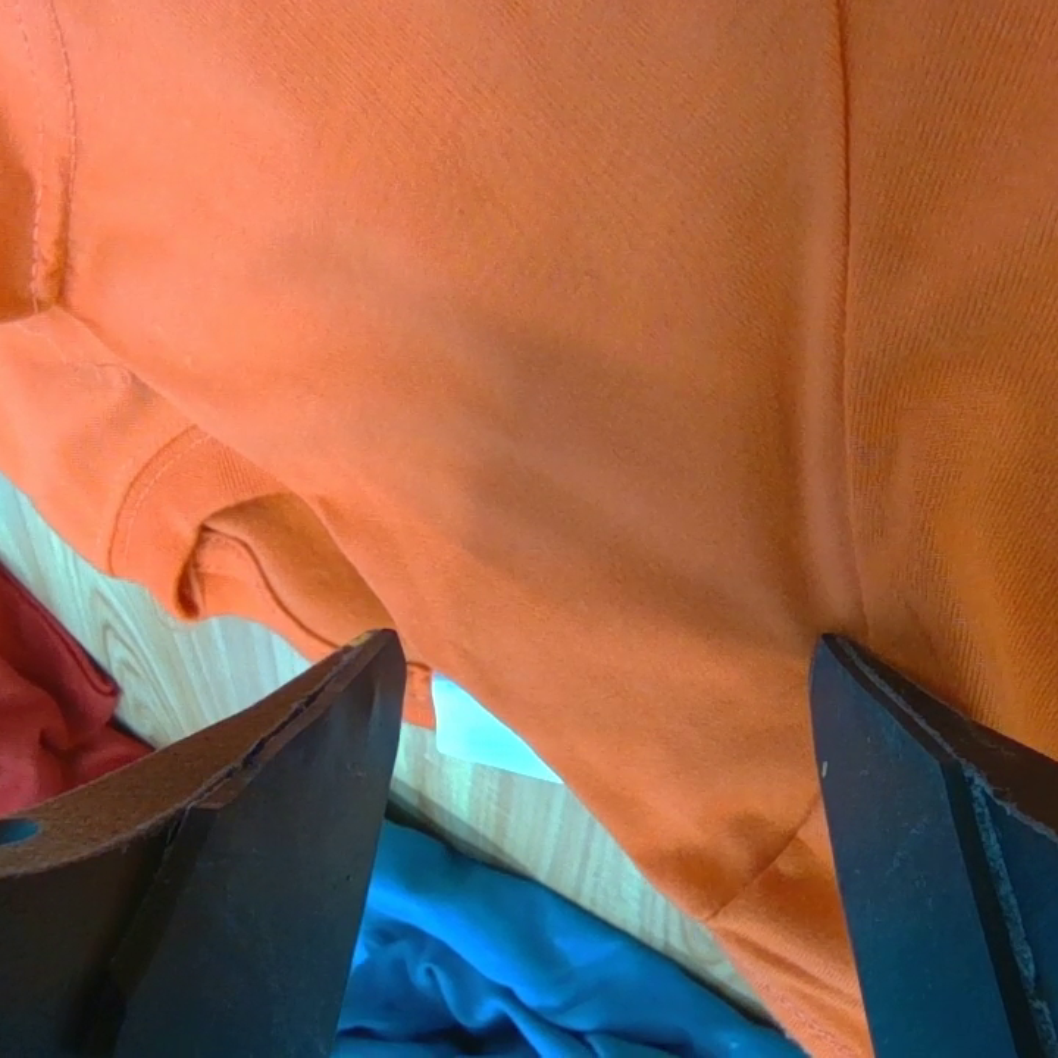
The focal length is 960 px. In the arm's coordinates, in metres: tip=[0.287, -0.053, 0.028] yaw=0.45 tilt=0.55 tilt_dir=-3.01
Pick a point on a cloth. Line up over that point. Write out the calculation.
Cloth: at (609, 443)
Spot straight below the gripper: (640, 619)
Offset right in the picture ~ -0.008 m
Offset up in the picture ~ 0.029 m
Picture right, in the arm's axes = (cos(yaw), sin(yaw)) = (cos(0.45), sin(0.45)) = (0.900, 0.435)
Picture up, in the arm's axes = (-sin(yaw), cos(yaw)) = (-0.435, 0.900)
Move = offset right * picture right + offset up * picture up = -0.008 * (0.900, 0.435) + 0.029 * (-0.435, 0.900) = (-0.020, 0.023) m
Goal = tip + move = (0.287, -0.053) + (-0.020, 0.023) = (0.267, -0.030) m
Distance to move = sqrt((-0.020)**2 + 0.023**2) = 0.030 m
Lined up already (within 0.02 m)? 0.030 >= 0.02, so no
